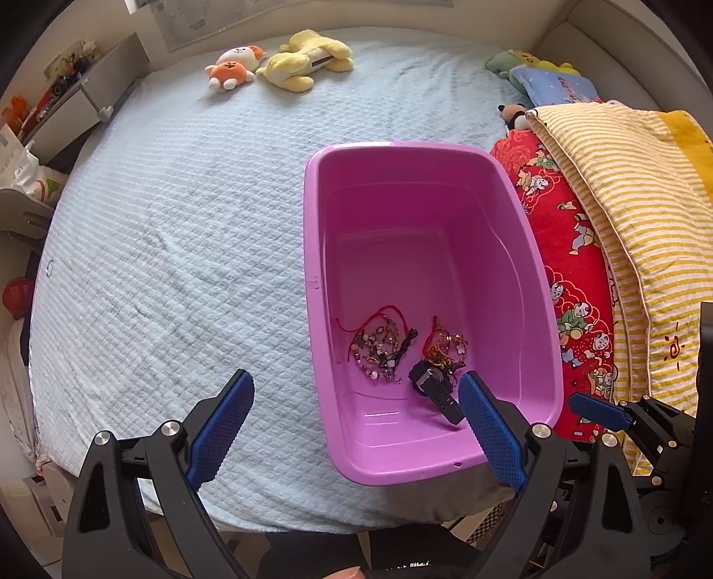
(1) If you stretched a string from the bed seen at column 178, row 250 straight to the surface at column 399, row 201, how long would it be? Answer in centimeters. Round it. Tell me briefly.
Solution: Roughly 41 cm.
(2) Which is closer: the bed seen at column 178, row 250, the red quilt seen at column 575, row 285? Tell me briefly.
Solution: It's the red quilt.
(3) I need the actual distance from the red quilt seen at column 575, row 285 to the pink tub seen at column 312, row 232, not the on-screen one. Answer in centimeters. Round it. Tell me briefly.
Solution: About 31 cm apart.
